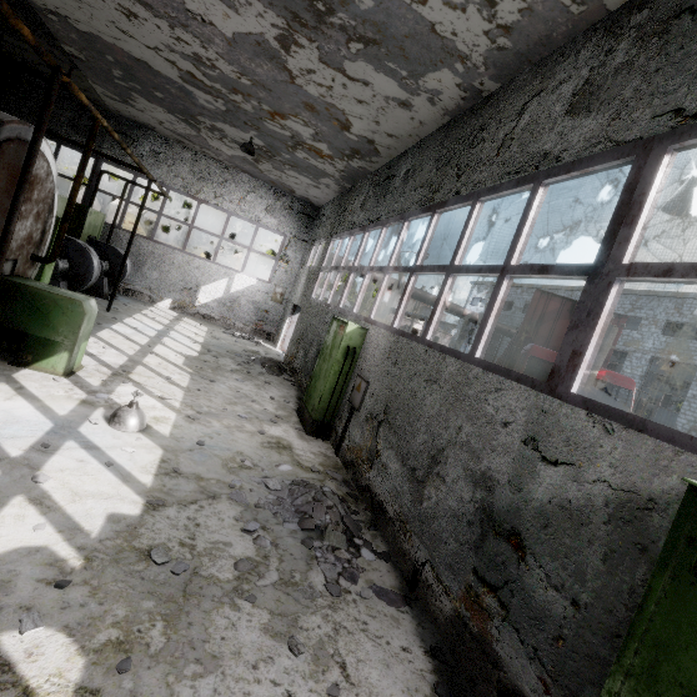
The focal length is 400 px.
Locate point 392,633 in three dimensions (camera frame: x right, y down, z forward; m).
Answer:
(0.42, 2.68, 3.81)

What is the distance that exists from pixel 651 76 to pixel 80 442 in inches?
291

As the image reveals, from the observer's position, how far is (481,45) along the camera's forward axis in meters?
5.53

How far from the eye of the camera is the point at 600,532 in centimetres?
284

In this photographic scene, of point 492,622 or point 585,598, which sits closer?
point 585,598

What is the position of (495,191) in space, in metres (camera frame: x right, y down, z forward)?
(2.08, -2.22, 5.51)

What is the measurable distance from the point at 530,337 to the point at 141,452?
12.9 meters

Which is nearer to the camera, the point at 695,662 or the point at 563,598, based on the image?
the point at 695,662

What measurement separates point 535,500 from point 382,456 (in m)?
2.94

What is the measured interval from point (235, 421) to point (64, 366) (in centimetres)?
297

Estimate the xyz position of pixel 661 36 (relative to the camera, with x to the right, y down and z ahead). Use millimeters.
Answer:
(2963, -2949, 3592)

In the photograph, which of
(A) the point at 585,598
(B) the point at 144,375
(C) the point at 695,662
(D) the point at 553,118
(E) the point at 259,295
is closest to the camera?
(C) the point at 695,662

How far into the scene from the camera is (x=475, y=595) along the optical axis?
3.72m

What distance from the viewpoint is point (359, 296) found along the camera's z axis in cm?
972

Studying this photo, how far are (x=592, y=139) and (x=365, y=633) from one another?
5358 mm

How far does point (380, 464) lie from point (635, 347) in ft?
93.6

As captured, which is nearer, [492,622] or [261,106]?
[492,622]

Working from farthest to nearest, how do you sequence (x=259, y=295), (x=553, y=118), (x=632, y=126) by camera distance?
(x=259, y=295) > (x=553, y=118) > (x=632, y=126)

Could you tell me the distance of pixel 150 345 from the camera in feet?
36.1

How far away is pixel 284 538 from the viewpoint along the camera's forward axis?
15.3 feet

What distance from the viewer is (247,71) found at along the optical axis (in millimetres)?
8832

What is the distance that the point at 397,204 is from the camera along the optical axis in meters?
9.00

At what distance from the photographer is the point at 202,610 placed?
11.1 ft
